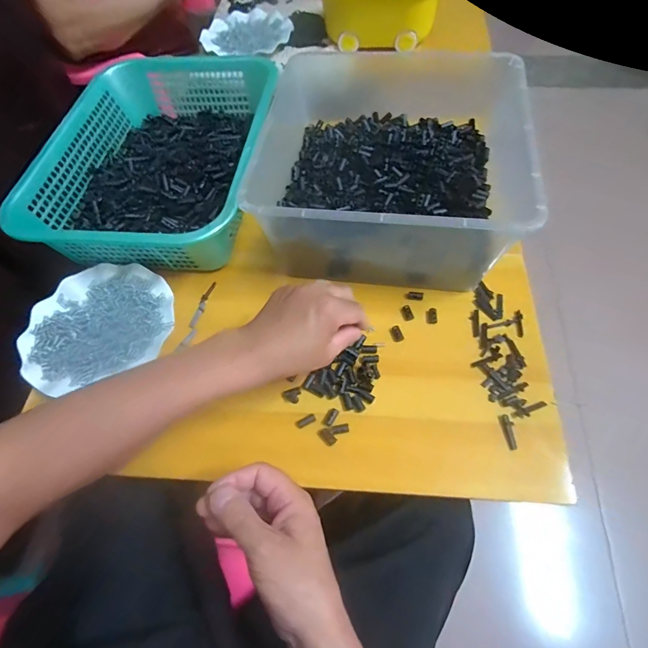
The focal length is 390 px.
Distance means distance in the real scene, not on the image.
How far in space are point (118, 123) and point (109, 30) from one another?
1.054 feet

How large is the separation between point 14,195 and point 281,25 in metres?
0.639

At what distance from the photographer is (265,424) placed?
42.1 centimetres

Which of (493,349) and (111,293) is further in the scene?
(111,293)

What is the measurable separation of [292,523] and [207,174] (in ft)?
1.548

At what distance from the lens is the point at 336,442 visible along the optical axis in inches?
16.01

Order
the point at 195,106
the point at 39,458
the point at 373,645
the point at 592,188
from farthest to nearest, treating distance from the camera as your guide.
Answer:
the point at 592,188
the point at 195,106
the point at 373,645
the point at 39,458

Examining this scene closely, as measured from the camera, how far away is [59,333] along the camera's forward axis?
1.531 ft

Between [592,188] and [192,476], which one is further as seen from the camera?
[592,188]

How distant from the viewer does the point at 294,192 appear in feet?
1.679

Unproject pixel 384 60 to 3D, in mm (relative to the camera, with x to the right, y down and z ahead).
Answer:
(110, -482, 707)

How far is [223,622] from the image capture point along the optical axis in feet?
1.332

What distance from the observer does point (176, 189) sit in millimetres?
543

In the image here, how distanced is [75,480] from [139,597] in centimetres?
19.6

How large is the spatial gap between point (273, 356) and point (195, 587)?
287 millimetres

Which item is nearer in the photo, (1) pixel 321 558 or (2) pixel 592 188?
(1) pixel 321 558

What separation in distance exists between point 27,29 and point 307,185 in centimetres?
64.4

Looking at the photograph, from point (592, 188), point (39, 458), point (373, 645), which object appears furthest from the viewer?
point (592, 188)

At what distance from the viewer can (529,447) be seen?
388 millimetres

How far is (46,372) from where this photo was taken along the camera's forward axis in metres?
0.448

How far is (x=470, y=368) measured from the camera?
17.14 inches

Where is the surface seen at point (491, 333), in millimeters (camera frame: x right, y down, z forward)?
(196, 11, 450)

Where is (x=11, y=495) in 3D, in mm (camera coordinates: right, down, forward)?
(-216, 118, 267)
